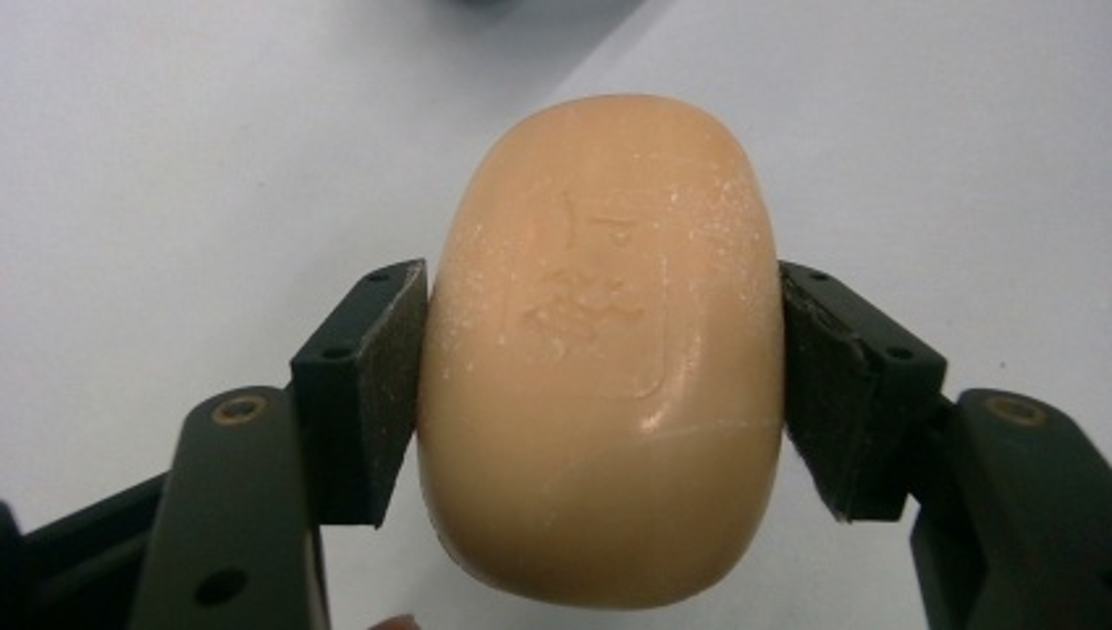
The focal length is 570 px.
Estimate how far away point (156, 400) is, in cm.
17.9
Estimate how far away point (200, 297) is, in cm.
18.5
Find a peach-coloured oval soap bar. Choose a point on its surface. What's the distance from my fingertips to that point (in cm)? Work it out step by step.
Where the fingertips would meet: at (581, 290), depth ~ 10.8 cm
Peach-coloured oval soap bar: at (604, 363), depth ~ 7.5 cm
Ahead = object depth - fingertip depth = 7.5 - 10.8 = -3.3 cm
Right of the fingertips ~ 0.2 cm
Down from the fingertips ~ 1.1 cm
Distance = sqrt(ahead**2 + right**2 + down**2) = sqrt((-3.3)**2 + 0.2**2 + 1.1**2) = 3.5 cm
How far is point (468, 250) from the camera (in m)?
0.088
